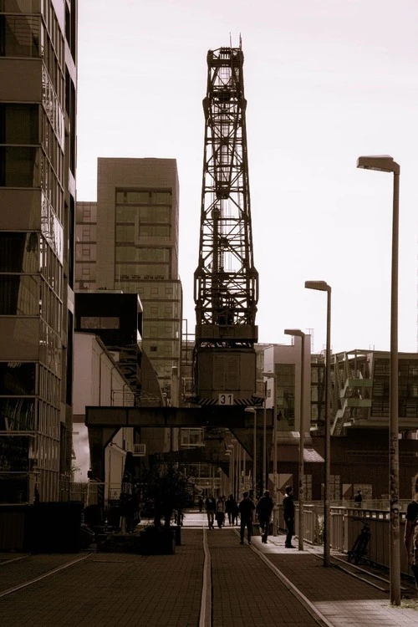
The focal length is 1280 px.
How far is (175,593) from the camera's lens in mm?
21125

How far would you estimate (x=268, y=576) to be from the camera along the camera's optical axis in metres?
25.8

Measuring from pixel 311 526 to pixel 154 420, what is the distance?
1848 centimetres

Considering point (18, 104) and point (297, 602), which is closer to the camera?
point (297, 602)

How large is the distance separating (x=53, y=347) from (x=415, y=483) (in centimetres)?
2630

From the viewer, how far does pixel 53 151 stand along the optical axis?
135ft

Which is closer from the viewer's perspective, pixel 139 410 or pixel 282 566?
pixel 282 566

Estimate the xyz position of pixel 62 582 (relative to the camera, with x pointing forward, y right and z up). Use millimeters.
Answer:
(23531, -2690, -4927)

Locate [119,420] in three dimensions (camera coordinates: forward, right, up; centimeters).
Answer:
(6150, -427, -511)

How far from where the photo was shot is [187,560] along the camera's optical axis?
3216 centimetres

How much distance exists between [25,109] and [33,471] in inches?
415

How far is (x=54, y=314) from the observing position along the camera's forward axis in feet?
137

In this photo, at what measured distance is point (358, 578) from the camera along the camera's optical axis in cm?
2533

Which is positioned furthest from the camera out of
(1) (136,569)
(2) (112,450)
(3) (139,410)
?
(2) (112,450)

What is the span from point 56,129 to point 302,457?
1334 centimetres

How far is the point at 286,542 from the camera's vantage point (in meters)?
40.2

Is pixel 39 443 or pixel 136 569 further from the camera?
pixel 39 443

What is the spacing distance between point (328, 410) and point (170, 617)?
50.1ft

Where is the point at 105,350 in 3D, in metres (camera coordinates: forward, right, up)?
(76.38, -6.14, -2.21)

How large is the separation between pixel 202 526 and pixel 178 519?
31054 mm

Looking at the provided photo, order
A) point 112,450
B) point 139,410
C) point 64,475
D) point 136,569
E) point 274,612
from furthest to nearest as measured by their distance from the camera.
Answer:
point 112,450
point 139,410
point 64,475
point 136,569
point 274,612

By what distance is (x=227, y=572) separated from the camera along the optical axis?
27.6 metres

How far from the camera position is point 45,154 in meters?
38.8
